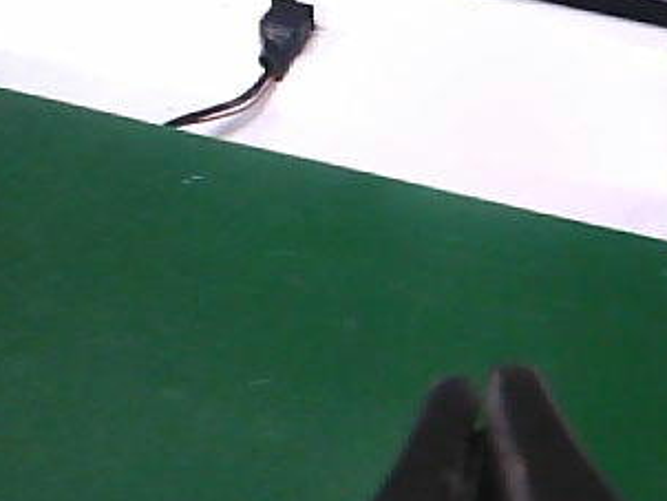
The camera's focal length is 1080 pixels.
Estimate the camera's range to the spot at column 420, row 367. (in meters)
About 0.331 meters.
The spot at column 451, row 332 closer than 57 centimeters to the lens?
Yes.
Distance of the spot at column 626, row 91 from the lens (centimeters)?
About 48.0 centimeters.
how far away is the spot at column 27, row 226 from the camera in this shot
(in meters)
About 0.368 meters.
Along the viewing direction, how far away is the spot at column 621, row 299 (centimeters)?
About 33.9 centimeters.
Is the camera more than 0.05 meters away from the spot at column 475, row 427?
Yes.
